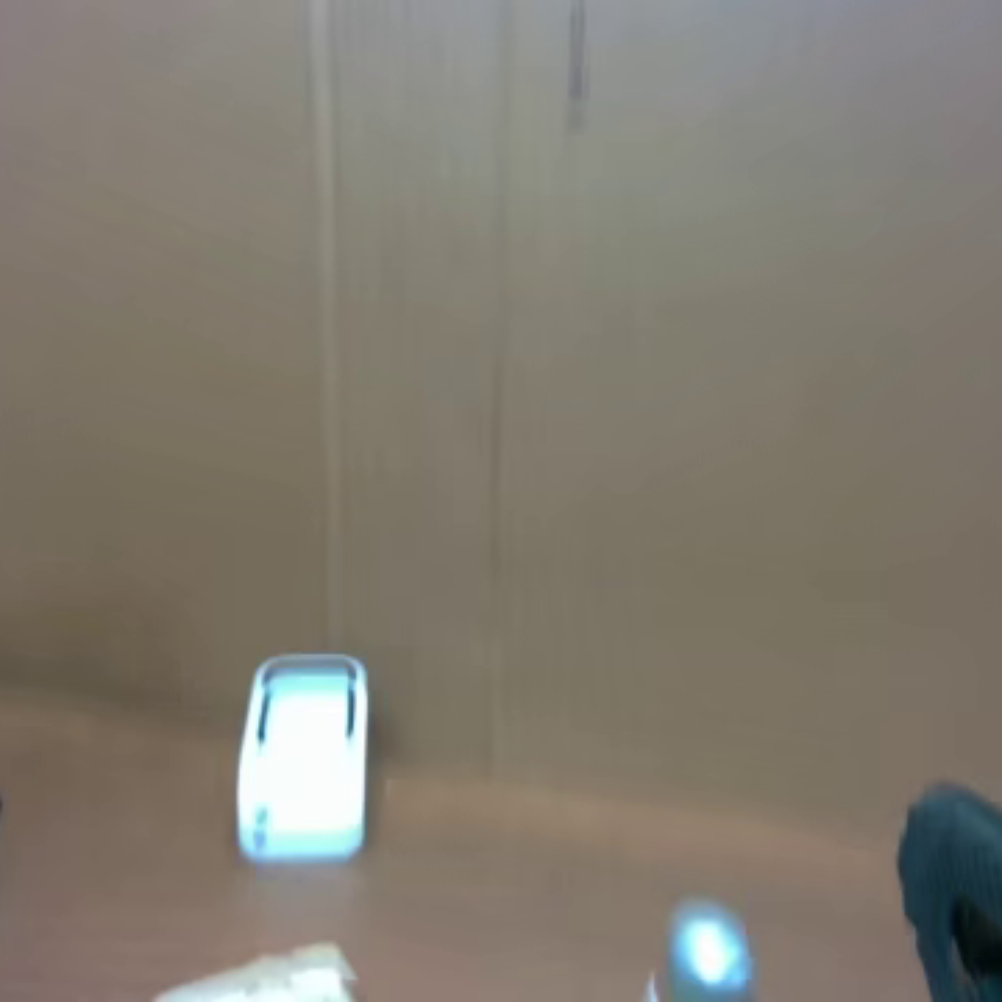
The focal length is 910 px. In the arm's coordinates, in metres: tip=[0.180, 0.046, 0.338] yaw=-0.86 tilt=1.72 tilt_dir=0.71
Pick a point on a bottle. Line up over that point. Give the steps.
Bottle: pixel (711, 944)
Where the gripper would land: below the image
Gap right in the image ≈ 0.089 m
Gap up in the image ≈ 0.199 m
Image right, in the arm's axes = (cos(yaw), sin(yaw)) = (cos(-0.86), sin(-0.86)) = (0.652, -0.758)
Image up, in the arm's axes = (-sin(yaw), cos(yaw)) = (0.758, 0.652)
Move = gap right · image right + gap up · image up = 0.089 · (0.652, -0.758) + 0.199 · (0.758, 0.652) = (0.209, 0.062) m
New position = tip + move = (0.180, 0.046) + (0.209, 0.062) = (0.389, 0.108) m
Length of the move = √(0.209² + 0.062²) = 0.218 m
Lined up before moving (within 0.02 m)? 0.218 ≥ 0.02, so no
